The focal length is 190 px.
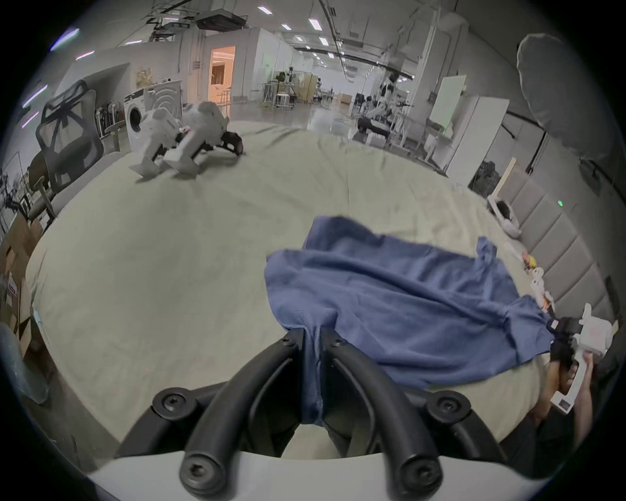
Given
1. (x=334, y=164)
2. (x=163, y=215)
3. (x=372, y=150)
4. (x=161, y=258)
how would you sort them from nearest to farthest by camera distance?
(x=161, y=258), (x=163, y=215), (x=334, y=164), (x=372, y=150)

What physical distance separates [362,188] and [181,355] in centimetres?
48.2

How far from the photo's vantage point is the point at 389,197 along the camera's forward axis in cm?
44.4

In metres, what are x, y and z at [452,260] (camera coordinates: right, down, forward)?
(0.290, 0.019, 0.315)

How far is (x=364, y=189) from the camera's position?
43.9 cm

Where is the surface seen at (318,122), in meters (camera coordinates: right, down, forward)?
(0.130, -2.847, 3.461)

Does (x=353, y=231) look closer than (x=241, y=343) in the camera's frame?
No

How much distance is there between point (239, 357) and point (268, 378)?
0.133 metres

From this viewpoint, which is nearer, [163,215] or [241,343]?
[241,343]

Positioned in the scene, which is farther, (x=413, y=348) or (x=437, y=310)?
(x=437, y=310)

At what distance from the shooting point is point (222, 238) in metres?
0.258

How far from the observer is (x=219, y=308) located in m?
0.193

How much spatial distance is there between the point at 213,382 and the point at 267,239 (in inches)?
8.08

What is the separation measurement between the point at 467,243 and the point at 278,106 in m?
5.576

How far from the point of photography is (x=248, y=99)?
4605 mm

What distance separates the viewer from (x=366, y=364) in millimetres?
66

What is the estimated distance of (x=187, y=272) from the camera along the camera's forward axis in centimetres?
21.1

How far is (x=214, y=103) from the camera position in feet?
1.028

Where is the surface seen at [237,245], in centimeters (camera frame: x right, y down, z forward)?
(-11.0, -1.0, 25.6)

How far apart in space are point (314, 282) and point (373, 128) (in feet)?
13.044

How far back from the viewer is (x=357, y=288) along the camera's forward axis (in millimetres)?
217

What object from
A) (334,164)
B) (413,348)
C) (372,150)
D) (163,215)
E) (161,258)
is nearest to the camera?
(413,348)

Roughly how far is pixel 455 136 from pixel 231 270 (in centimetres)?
414.8
